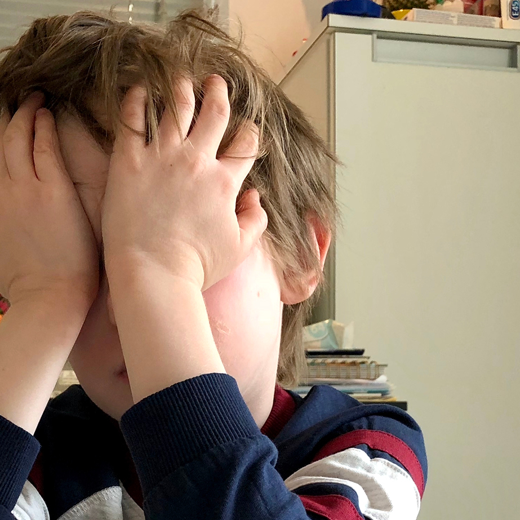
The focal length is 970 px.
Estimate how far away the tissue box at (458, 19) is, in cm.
210.9
